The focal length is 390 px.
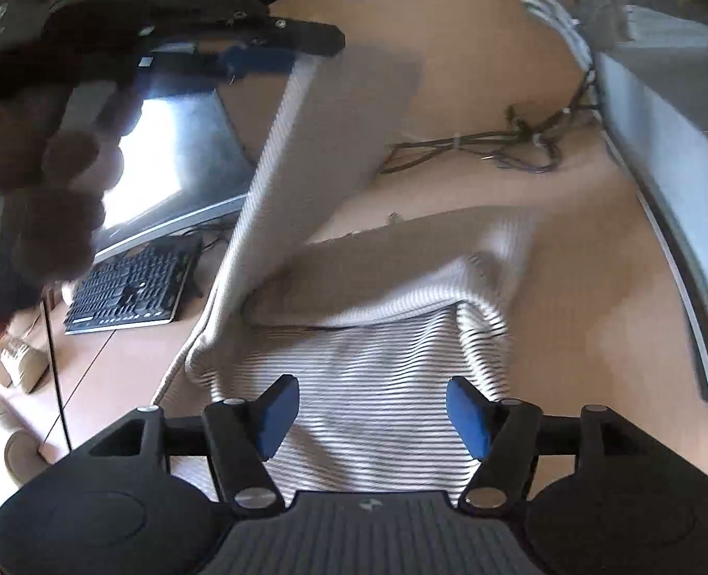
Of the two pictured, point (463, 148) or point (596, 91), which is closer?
point (596, 91)

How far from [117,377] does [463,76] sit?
620mm

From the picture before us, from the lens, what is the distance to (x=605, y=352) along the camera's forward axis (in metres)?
0.214

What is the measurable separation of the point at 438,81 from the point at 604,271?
1.097 ft

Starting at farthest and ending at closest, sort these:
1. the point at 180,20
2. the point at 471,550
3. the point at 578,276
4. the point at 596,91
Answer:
the point at 596,91 → the point at 578,276 → the point at 180,20 → the point at 471,550

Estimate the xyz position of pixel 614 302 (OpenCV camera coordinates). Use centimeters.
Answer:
(18.6, 1.1, 23.4)

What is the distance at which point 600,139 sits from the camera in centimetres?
37.3

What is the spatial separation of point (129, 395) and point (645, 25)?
28.64 inches

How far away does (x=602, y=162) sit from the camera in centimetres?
35.0

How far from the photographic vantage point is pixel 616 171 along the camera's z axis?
0.330 meters

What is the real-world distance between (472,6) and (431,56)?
8.8cm

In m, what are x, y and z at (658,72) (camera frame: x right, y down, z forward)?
(0.240, -0.174, 0.203)

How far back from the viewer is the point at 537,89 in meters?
0.413

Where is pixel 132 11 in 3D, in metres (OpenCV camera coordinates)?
(-0.087, -0.106, 0.103)

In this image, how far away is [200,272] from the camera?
55.1 cm

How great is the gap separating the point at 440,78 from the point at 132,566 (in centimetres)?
53.5

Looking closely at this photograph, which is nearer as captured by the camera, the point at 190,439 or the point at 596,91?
the point at 190,439

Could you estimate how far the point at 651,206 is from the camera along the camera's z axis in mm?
239

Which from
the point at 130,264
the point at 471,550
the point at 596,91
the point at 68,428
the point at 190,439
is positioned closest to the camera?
the point at 471,550

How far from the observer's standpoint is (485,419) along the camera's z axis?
8.9cm

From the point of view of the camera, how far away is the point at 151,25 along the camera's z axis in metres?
0.112

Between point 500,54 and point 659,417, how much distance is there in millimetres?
437

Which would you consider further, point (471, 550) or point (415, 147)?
point (415, 147)
